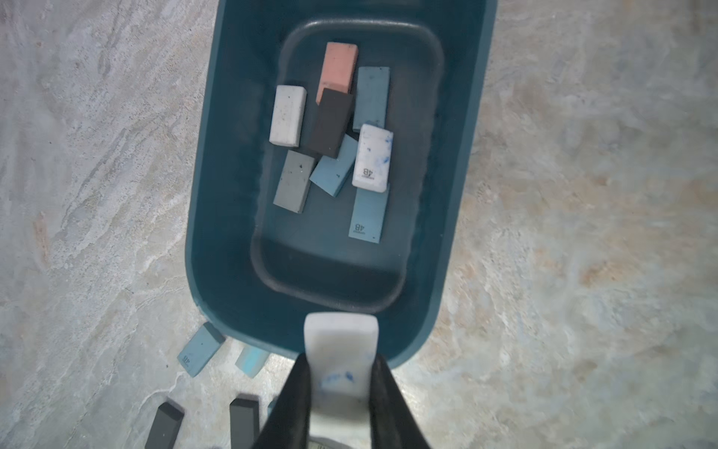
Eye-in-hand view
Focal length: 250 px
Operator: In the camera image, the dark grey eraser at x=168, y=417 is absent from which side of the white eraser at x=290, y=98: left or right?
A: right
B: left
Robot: A
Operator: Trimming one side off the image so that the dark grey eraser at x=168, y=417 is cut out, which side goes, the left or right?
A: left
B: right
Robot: A
